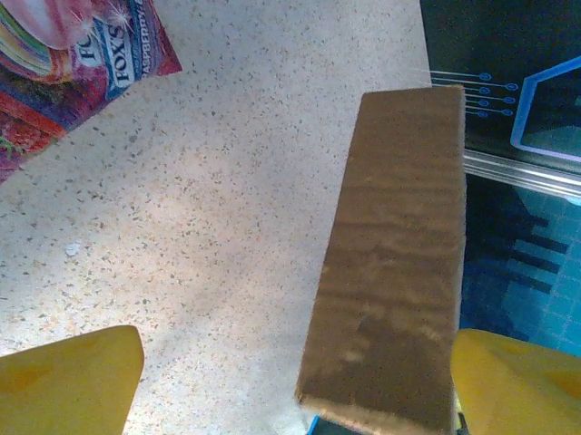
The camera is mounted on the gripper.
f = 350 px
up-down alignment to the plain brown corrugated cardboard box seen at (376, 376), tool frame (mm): down: 23
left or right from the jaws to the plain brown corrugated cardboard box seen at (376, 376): right
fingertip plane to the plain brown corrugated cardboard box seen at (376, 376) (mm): 9
